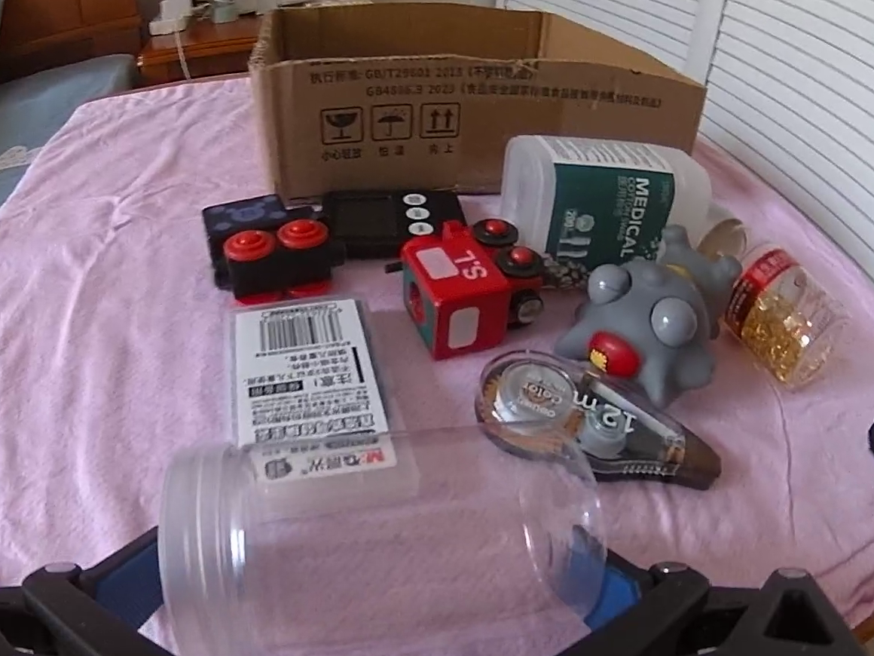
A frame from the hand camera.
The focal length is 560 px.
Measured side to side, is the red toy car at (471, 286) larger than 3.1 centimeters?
yes
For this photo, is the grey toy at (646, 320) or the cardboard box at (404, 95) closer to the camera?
Going with the grey toy.
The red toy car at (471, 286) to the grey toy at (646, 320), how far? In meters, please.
Roughly 0.062 meters in a straight line.
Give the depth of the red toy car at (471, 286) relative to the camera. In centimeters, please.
I'd estimate 18.7 centimeters.
